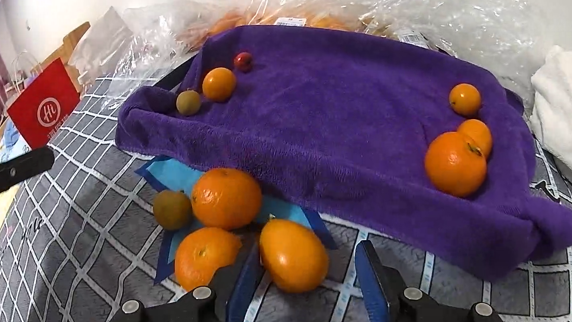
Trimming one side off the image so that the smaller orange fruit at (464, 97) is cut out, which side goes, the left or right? right
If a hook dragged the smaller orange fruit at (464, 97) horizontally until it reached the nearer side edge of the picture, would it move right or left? right
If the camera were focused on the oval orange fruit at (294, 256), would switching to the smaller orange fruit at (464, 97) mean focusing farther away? yes
